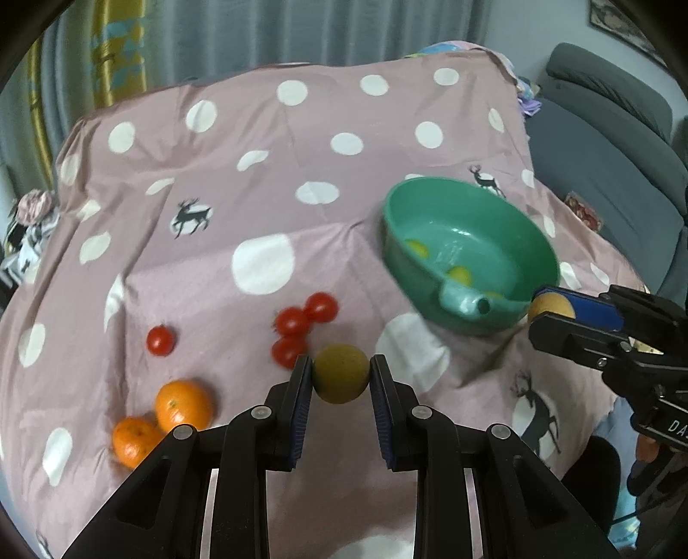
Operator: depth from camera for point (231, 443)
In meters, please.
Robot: Approx. 0.060 meters
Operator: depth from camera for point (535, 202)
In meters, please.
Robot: Approx. 0.512 meters
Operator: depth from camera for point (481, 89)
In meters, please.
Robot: Approx. 0.442 meters
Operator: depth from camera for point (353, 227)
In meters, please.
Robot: Approx. 0.290 meters
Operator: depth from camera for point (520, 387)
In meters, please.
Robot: Approx. 0.202 meters
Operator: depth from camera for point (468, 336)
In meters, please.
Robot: Approx. 0.236 meters
